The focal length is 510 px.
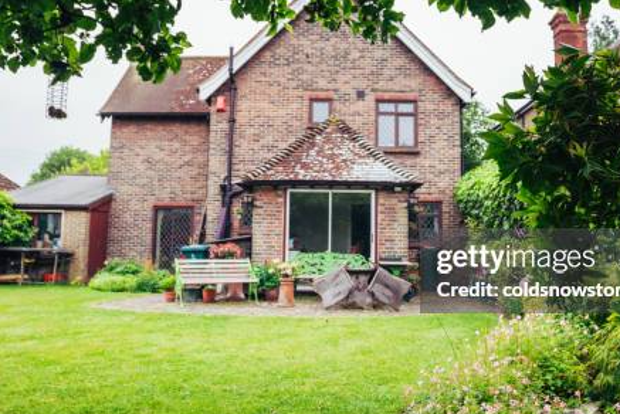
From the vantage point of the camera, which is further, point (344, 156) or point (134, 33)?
point (344, 156)

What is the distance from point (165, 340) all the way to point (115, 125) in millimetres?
13480

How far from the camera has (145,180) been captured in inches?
773

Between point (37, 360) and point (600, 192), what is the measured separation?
7.10 metres

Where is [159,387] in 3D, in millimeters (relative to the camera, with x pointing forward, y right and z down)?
(5673, -1573, 1896)

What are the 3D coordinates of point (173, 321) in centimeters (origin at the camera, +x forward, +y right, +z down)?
(1019, -259, 217)

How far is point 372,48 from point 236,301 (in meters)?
9.54

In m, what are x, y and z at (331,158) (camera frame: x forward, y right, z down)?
(14.33, 0.61, -1.38)

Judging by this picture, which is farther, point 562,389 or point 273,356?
point 273,356

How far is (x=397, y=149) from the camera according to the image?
664 inches

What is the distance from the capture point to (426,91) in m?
16.9

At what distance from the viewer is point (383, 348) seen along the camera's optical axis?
748cm

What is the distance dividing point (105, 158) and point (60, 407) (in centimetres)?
5684

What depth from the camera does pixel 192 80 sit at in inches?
830

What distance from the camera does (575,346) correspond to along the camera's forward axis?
4709 millimetres

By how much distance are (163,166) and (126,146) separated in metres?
1.60

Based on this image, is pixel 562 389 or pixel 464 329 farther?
pixel 464 329

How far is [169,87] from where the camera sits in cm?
2053

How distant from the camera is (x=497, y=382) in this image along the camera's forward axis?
3.94m

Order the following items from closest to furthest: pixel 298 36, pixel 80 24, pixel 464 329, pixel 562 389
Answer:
pixel 80 24 < pixel 562 389 < pixel 464 329 < pixel 298 36

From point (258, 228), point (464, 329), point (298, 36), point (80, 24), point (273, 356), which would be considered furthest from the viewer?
point (298, 36)

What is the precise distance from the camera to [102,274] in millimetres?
17786

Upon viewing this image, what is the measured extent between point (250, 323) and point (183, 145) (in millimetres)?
11276
